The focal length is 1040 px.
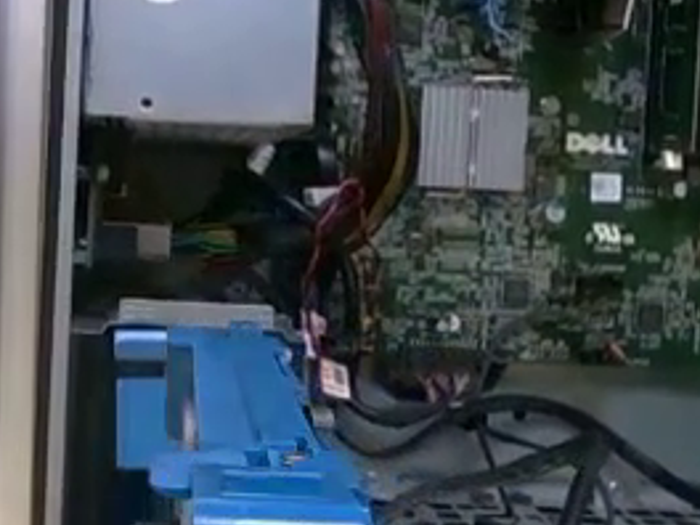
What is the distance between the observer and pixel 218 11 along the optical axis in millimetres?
278

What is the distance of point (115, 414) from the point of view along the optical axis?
0.965ft

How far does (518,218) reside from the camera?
1.478ft

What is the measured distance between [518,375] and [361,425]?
7.1 centimetres

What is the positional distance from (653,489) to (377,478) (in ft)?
0.379

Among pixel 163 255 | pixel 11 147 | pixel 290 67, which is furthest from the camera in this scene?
pixel 11 147

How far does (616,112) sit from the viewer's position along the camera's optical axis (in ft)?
1.492

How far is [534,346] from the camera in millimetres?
456

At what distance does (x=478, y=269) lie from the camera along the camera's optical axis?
17.67 inches

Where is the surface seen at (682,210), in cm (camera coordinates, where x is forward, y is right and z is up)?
(46.3, 13.7, 2.2)

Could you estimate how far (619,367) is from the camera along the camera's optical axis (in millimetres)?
471

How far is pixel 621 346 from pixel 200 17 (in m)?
0.262

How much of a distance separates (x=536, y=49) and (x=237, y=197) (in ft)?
0.489

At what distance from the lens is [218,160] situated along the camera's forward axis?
379 mm

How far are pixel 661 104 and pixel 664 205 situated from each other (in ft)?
0.138

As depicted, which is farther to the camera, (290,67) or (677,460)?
(677,460)

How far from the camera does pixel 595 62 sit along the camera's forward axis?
0.452m

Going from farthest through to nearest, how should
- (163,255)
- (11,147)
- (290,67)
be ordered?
(11,147) → (163,255) → (290,67)

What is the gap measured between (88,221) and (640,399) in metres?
0.278

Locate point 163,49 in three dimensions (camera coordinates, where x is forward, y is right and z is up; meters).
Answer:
(0.276, -0.051, 0.058)

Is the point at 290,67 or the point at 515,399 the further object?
the point at 515,399

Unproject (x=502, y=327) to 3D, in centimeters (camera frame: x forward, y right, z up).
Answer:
(45.0, 6.2, -2.7)

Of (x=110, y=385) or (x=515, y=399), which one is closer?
(x=110, y=385)
